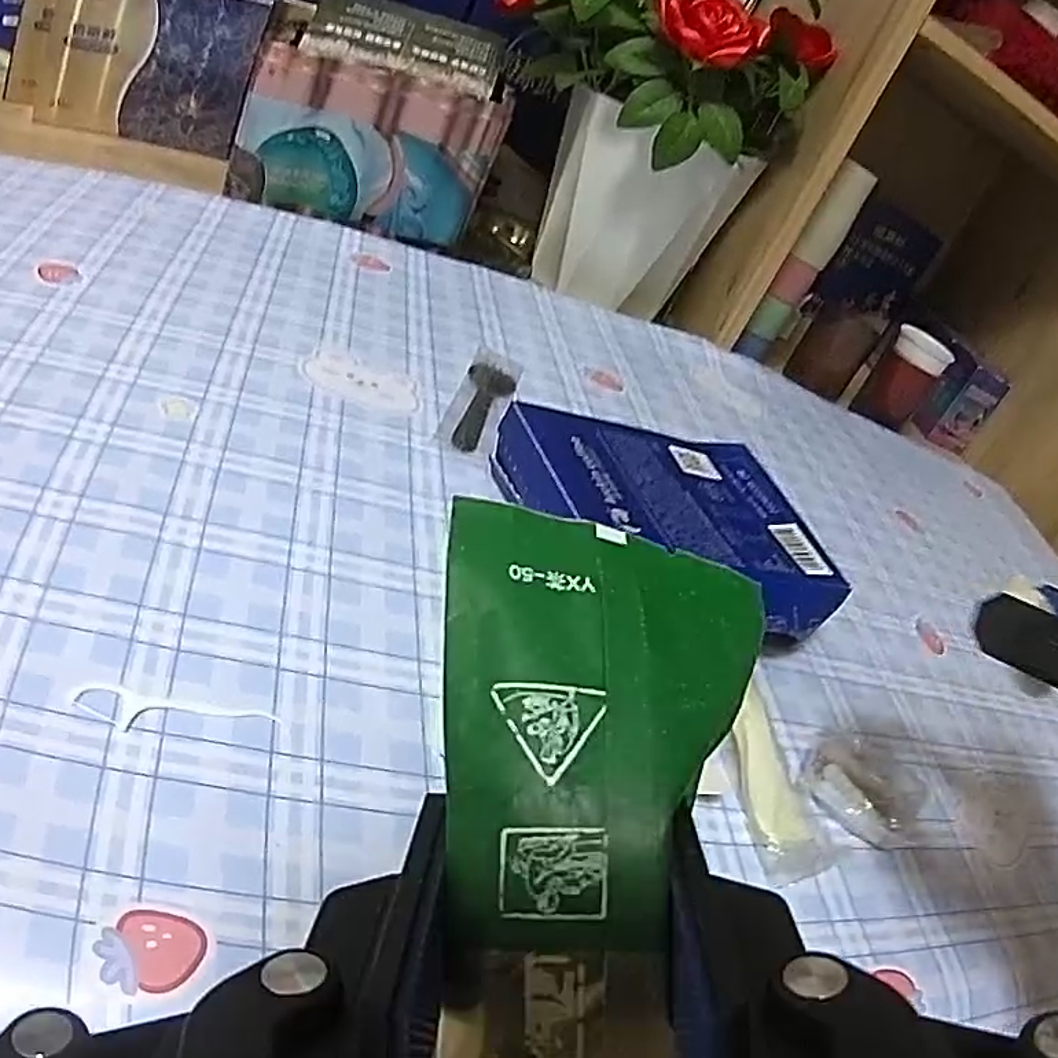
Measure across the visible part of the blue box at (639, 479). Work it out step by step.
Actual size: about 18.5 cm
Opposite edges: (507, 412), (850, 587)
Apparent size = sqrt((850 - 507)^2 + (587 - 412)^2) = 385 px
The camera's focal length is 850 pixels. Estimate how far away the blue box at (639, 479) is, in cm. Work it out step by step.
Depth = focal length * actual size / apparent size = 850 * 18.5 / 385 = 40.8 cm
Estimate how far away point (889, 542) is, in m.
0.576
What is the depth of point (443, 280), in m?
0.577
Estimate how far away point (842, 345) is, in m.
0.800
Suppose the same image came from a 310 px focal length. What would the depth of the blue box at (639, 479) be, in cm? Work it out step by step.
Depth = focal length * actual size / apparent size = 310 * 18.5 / 385 = 14.9 cm
